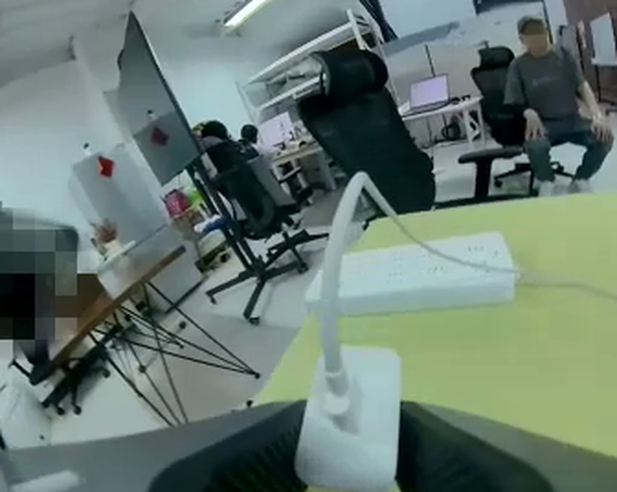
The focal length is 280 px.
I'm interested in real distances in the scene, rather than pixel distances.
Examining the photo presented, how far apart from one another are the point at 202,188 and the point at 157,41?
256.9cm

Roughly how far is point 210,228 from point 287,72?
10.969ft

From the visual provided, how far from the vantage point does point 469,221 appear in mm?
351

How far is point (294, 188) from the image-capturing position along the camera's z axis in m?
2.010

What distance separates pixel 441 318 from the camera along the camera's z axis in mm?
226

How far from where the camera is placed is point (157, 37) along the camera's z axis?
2853 mm

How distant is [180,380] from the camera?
1.552 meters

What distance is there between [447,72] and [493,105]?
2.516m

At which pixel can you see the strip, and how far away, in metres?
(415,274), 0.256 metres

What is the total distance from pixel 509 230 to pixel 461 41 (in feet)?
14.912

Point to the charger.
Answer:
[353,428]

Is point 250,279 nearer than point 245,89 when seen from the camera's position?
Yes

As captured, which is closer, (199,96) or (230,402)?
(230,402)

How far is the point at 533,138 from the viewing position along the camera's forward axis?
1254 millimetres

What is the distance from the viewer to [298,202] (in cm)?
199.5

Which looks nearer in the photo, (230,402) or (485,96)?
(230,402)

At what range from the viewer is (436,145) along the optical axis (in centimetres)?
379.9

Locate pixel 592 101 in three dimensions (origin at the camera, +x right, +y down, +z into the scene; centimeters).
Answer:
(162.8, -91.9, 102.4)

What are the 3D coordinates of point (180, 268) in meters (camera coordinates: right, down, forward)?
(-1.229, 0.208, 2.608)
